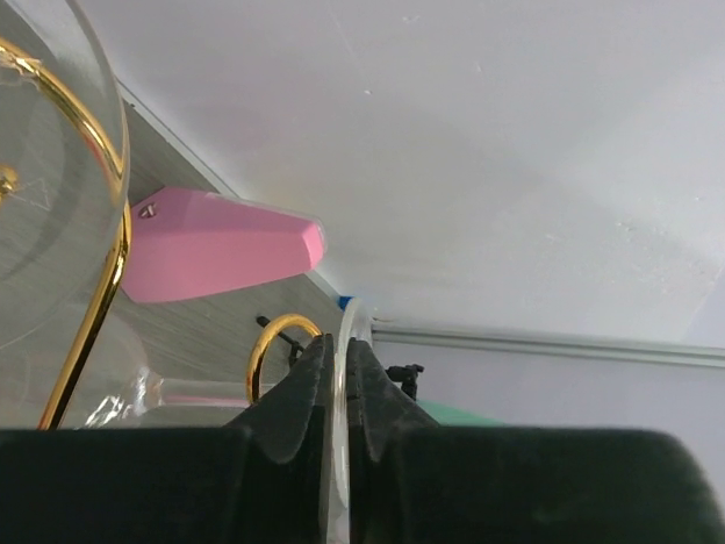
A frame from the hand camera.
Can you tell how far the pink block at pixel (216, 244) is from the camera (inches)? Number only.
17.6

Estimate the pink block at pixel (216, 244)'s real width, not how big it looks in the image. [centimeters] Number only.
8.8

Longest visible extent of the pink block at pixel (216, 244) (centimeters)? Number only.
17.8

